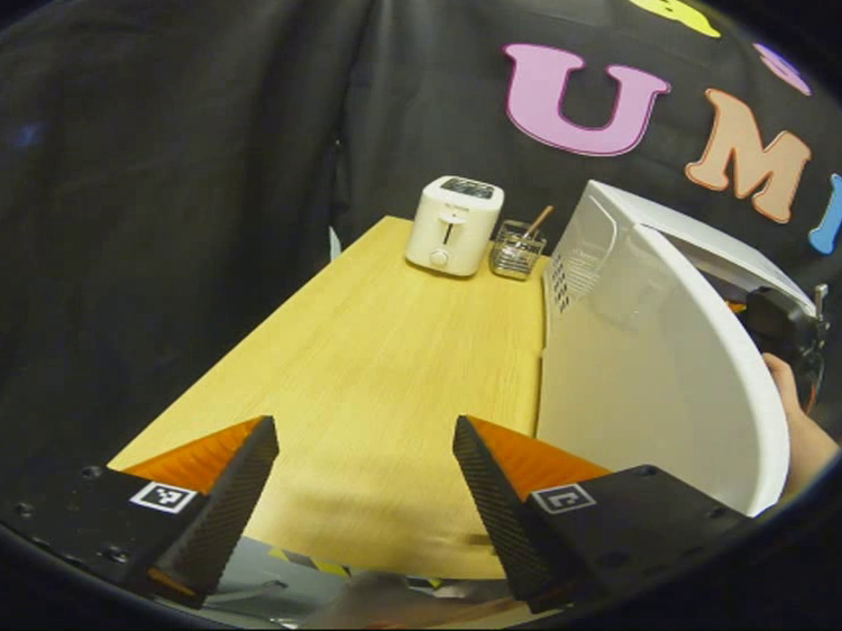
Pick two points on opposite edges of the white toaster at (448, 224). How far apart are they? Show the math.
Real size ≈ 11.9 cm
Edges: (415, 216), (490, 235)
Size in the image = √((490 − 415)² + (235 − 216)²) = 77 px
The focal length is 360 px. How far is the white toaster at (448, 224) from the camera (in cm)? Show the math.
Distance = focal length × real size ÷ size in the image = 360 × 11.9 ÷ 77 = 55.6 cm
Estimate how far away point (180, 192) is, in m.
0.418
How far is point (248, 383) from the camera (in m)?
0.330
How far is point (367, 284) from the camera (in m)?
0.519
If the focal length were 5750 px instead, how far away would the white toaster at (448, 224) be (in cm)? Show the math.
Distance = focal length × real size ÷ size in the image = 5750 × 11.9 ÷ 77 = 888.6 cm
